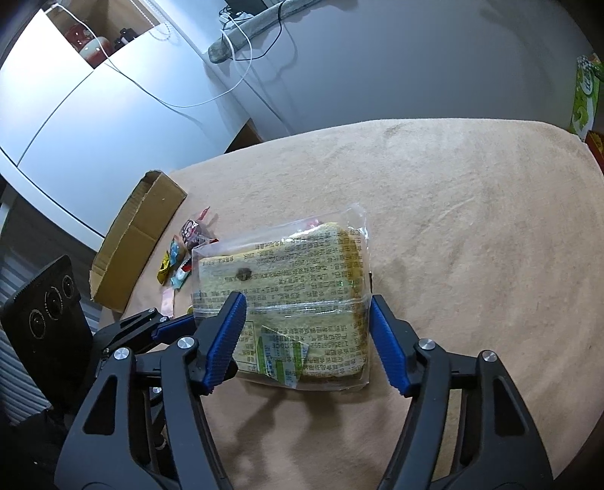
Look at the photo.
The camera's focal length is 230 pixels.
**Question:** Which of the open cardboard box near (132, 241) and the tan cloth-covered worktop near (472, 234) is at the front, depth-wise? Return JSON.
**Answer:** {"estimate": "tan cloth-covered worktop"}

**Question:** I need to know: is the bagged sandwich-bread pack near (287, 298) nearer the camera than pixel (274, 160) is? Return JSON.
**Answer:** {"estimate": true}

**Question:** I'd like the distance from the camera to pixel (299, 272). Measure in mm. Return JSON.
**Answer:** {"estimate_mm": 113}

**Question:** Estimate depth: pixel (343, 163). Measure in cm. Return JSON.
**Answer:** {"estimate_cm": 22.0}

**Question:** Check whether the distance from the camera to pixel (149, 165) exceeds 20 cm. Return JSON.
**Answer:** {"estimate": true}

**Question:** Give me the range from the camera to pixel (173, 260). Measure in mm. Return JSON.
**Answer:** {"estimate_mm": 261}

